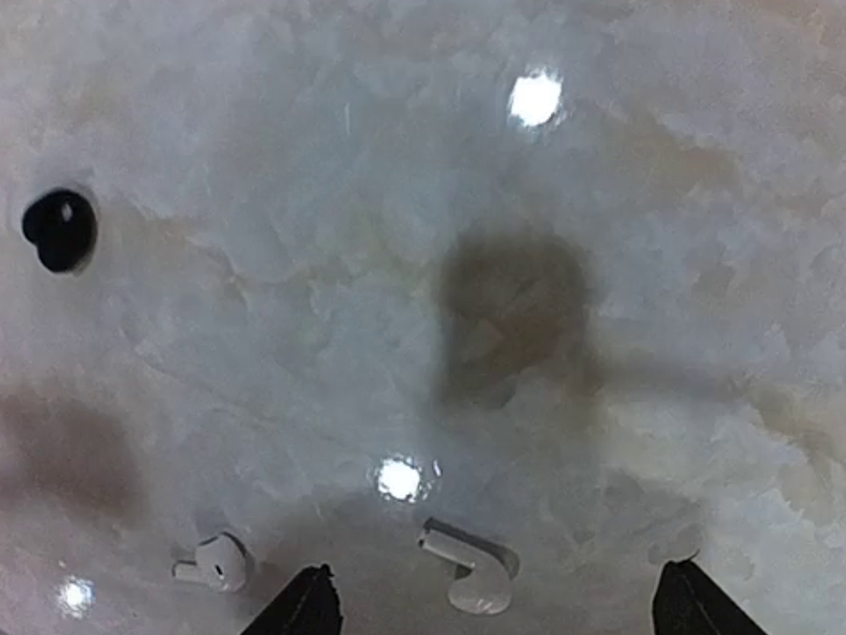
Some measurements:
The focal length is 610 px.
Input: Turning the image 90 degrees counterclockwise, in which half would the white earbud near <221, 559> land, bottom or top?
Output: Bottom
Input: If a scanner moves across this frame left to right, which of the white earbud near <221, 559> or the black earbud near <57, 225> gets scanned earlier?
Output: The black earbud
Input: Turning the photo 90 degrees so its right edge becomes the bottom, would the black earbud near <57, 225> be above or below the gripper?
Output: Above
